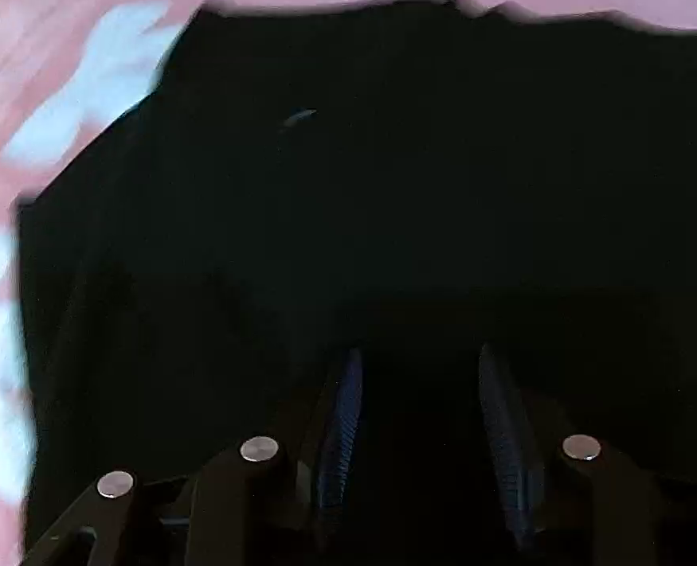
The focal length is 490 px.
**Question:** Please tell me the depth of the black garment @ column 498, row 189 as seen from the camera.
**Answer:** The black garment @ column 498, row 189 sits 14.6 cm from the camera.

**Question:** Is the separation between the point at column 308, row 513 and the camera under 10 cm?
**Answer:** yes

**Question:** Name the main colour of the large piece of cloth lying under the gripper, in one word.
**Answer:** Black

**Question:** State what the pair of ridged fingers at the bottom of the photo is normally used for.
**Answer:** They are normally used for gripping and picking up objects.

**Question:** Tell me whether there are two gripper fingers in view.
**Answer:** Yes, two gripper fingers are in view.

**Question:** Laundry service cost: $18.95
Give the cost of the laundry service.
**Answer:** The laundry service costs $18.95.

